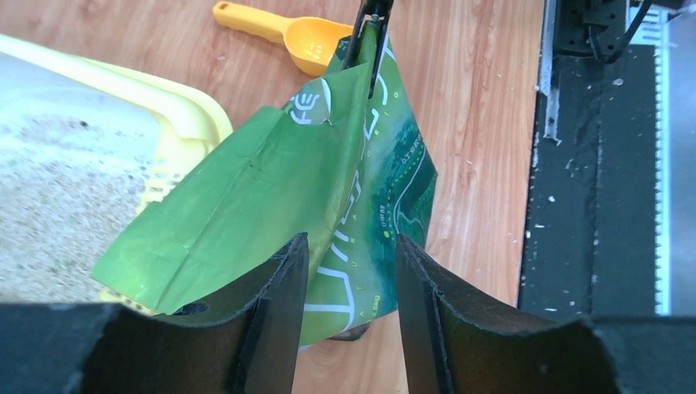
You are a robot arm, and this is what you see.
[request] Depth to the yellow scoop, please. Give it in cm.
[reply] 38.0 centimetres.
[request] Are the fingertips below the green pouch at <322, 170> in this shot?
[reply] Yes.
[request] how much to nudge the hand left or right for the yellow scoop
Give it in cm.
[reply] 4.7 centimetres left.
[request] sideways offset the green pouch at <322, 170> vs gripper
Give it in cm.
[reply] 1.5 centimetres left.
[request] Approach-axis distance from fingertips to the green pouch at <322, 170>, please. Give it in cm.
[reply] 4.3 centimetres.
